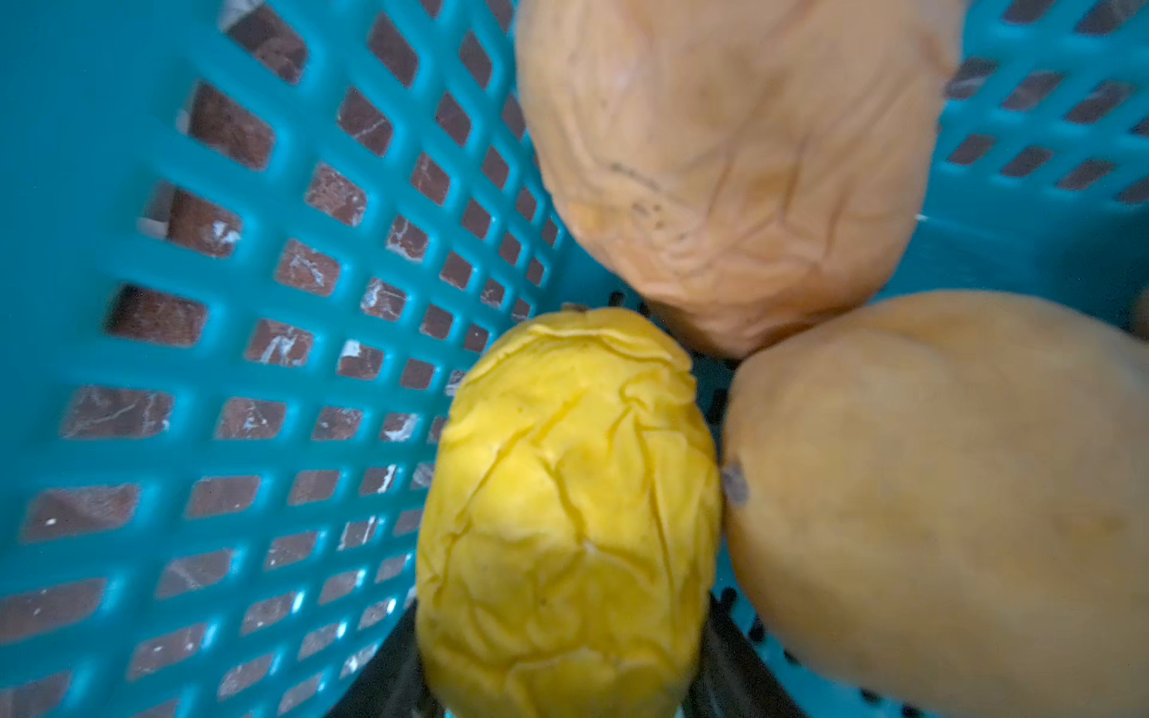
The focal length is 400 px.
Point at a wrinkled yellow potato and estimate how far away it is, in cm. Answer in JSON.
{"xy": [572, 514], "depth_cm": 6.0}
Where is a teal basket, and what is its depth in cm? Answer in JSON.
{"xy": [281, 225], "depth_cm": 5.5}
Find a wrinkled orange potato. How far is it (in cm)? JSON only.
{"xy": [732, 125], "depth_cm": 5.3}
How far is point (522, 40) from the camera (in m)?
0.064
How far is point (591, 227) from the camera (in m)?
0.072
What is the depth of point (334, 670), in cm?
9.4
